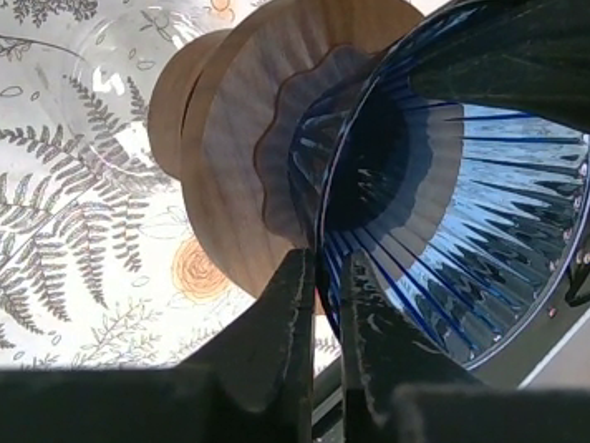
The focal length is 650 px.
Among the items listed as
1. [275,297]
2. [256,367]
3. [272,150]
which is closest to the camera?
[256,367]

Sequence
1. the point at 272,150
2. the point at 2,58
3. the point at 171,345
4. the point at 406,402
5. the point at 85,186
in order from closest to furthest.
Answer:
the point at 406,402 < the point at 272,150 < the point at 2,58 < the point at 85,186 < the point at 171,345

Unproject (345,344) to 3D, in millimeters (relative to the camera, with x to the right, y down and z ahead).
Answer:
(7, 17, 93)

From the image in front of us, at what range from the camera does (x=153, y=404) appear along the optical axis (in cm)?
3.4

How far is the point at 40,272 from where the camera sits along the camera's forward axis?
0.299 meters

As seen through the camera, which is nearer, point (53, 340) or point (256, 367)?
point (256, 367)

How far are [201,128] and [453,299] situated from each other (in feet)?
0.284

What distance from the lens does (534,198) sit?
185 millimetres

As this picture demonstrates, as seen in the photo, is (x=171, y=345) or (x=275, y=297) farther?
(x=171, y=345)

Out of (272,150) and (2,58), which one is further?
(2,58)

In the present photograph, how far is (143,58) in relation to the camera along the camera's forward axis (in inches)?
11.68

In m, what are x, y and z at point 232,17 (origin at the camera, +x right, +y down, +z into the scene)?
(-0.031, -0.101, 0.315)

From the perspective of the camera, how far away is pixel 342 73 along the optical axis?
18.1cm

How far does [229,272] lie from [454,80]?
81mm

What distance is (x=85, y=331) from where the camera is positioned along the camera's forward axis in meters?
0.319

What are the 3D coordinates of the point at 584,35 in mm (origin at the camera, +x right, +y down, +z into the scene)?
(58, -37, 124)

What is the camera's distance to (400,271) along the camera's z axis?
192mm

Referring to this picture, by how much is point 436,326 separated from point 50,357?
0.204 metres

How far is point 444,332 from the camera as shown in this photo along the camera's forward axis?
0.594 ft

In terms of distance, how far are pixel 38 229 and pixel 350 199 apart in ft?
0.533

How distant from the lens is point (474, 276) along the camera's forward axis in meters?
0.189

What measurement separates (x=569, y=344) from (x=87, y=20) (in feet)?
1.619

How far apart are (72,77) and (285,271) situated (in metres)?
0.196
